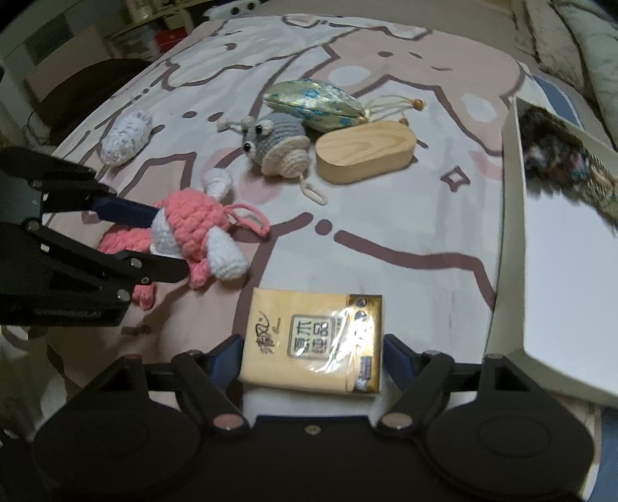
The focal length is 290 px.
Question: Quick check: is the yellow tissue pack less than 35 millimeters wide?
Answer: nope

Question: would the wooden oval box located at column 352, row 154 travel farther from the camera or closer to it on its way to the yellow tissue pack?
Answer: closer

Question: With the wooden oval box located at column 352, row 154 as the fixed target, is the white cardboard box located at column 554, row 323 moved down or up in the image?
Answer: up

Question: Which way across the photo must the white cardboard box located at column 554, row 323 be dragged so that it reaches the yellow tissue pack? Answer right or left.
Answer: left

